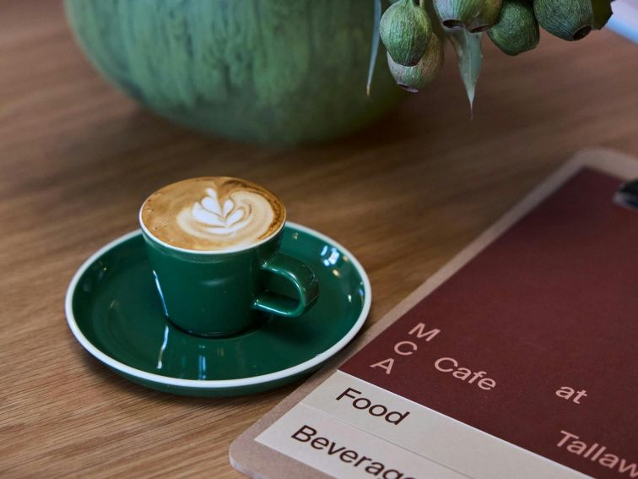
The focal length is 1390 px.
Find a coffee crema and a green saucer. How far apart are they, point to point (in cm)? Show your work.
Coffee crema: pixel (213, 214), depth ≈ 72.0 cm
Green saucer: pixel (205, 361), depth ≈ 70.4 cm
Difference across the image ≈ 7.5 cm
Depth difference = 72.0 - 70.4 = 1.6 cm
Total distance = √(difference across the image² + depth difference²) = √(7.5² + 1.6²) = 7.7 cm
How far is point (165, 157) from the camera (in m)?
0.906
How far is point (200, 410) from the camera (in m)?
0.686
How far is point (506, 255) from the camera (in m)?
0.800
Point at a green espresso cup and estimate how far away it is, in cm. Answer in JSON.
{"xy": [222, 256], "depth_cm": 69.0}
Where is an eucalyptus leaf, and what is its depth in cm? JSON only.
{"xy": [467, 58], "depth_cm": 72.4}
